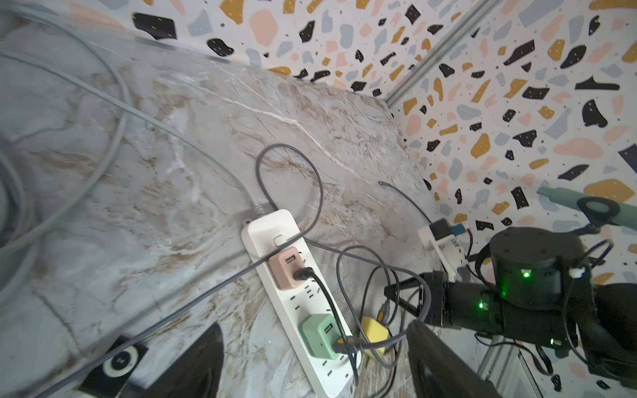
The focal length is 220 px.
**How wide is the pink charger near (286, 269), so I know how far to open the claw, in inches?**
Best guess: 1.6 in.

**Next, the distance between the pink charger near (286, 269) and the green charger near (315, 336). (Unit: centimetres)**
~7.8 cm

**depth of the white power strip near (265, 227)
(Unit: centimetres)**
30.3 cm.

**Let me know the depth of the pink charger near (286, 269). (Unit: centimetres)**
About 24.8 cm.

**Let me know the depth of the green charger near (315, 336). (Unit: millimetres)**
251 mm, roughly.

